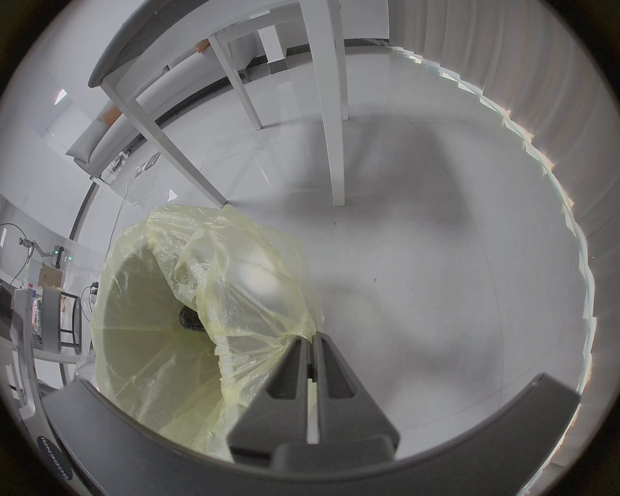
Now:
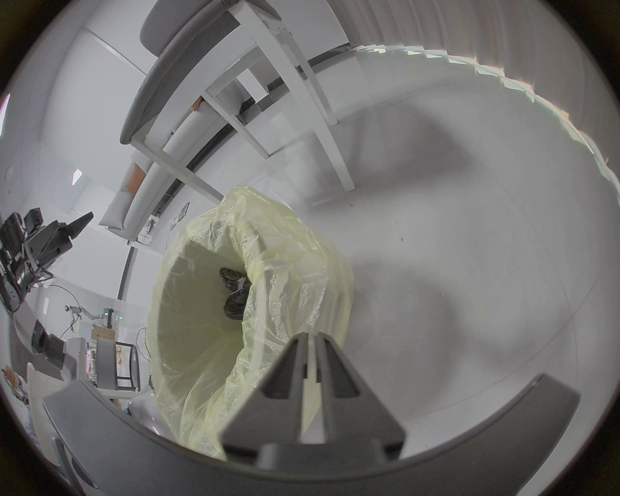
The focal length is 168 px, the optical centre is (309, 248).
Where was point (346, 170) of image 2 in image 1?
[342, 185]
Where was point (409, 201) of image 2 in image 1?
[395, 241]
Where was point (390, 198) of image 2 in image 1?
[377, 230]
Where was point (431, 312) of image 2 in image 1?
[381, 356]
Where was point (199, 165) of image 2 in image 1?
[186, 109]
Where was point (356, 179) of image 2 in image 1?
[348, 194]
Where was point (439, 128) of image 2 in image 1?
[449, 170]
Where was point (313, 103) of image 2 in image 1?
[338, 102]
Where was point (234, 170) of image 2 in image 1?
[219, 130]
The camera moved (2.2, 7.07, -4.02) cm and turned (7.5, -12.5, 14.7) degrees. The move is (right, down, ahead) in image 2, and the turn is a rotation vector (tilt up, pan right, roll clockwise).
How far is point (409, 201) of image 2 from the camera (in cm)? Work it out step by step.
Match in image 1: (395, 241)
Lens distortion: too large to triangulate
Depth by eye ≈ 31.7 cm
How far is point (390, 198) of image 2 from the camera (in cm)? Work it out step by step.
Match in image 1: (377, 230)
Lens distortion: too large to triangulate
Depth by eye ≈ 34.1 cm
